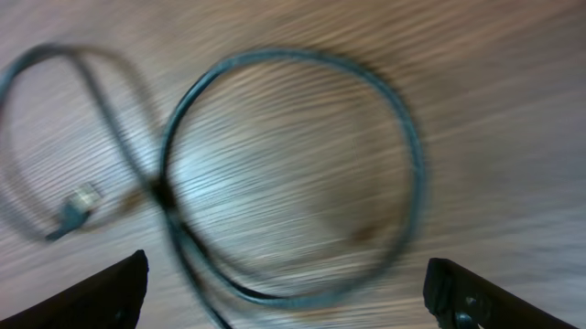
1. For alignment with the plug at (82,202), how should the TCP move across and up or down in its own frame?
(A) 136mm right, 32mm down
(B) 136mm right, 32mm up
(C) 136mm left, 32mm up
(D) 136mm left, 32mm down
D
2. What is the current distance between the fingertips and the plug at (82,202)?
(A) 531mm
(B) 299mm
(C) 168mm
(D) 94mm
C
